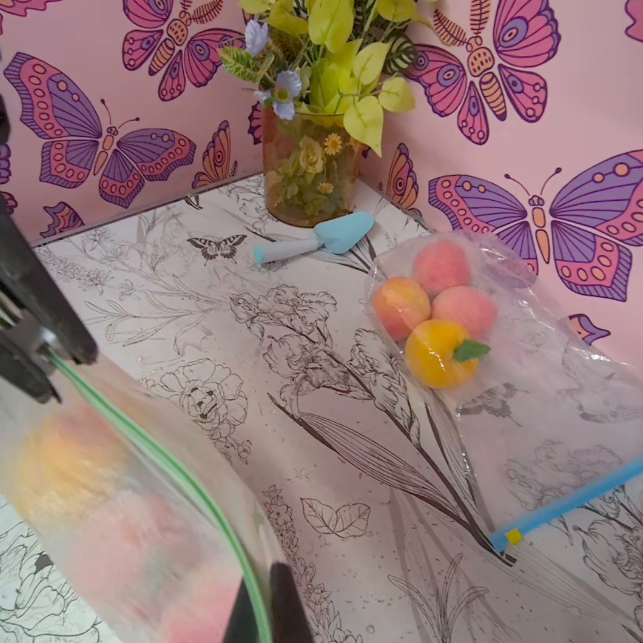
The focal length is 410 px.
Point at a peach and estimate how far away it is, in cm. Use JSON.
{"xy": [399, 299], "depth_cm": 46.7}
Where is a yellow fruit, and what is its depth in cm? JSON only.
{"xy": [435, 337], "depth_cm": 43.4}
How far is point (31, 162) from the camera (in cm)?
62.1
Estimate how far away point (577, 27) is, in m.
0.433
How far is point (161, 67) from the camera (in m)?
0.634
